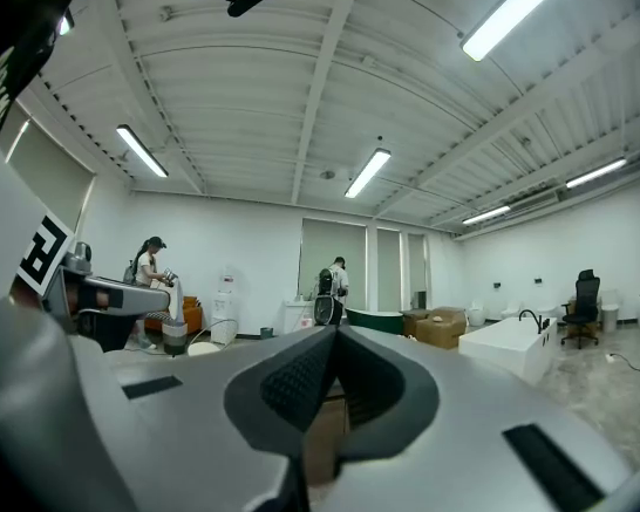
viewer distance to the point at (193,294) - 3.10 meters
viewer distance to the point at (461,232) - 4.32 meters
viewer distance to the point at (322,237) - 3.93 meters
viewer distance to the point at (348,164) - 2.46 meters
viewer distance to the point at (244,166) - 2.65 meters
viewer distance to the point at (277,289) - 3.47 meters
